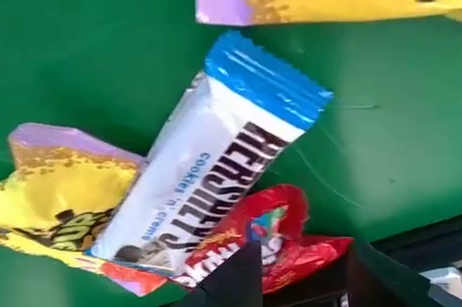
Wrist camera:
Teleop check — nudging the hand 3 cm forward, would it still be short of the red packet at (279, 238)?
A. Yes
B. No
B
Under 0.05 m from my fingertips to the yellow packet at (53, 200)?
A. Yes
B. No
B
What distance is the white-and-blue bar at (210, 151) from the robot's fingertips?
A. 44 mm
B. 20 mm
A
